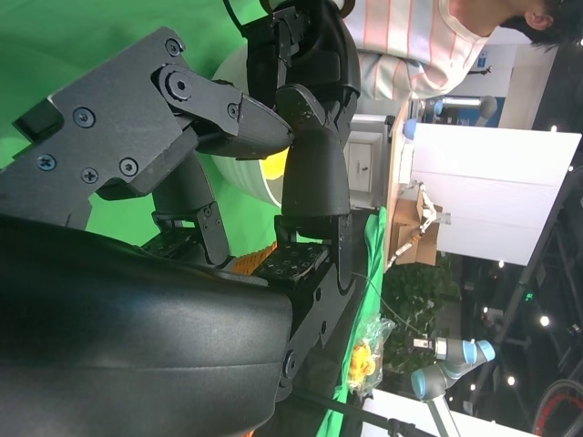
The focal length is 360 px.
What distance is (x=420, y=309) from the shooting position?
3.758 metres

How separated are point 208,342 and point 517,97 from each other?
189.13 inches

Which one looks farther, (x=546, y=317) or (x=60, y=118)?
(x=546, y=317)

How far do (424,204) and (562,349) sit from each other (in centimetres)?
295.5

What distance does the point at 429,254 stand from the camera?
2.256 meters

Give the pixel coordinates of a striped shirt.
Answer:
(409, 45)

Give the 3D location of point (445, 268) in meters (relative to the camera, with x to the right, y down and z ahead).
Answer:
(1.599, 0.541, 3.785)

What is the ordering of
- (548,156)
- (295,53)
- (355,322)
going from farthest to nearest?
(548,156), (355,322), (295,53)

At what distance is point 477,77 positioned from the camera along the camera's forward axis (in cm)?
390.9

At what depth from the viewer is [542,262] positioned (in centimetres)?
408.1

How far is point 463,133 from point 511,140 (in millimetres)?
260

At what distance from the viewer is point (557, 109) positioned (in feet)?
12.610

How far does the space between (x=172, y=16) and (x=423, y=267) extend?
147.58 inches

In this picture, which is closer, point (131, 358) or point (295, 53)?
point (131, 358)

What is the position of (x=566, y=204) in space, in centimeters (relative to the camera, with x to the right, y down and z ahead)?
(282.8, -14.1, 367.5)

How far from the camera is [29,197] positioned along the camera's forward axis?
7.6 centimetres

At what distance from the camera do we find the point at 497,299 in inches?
175.60

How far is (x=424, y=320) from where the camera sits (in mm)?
3628
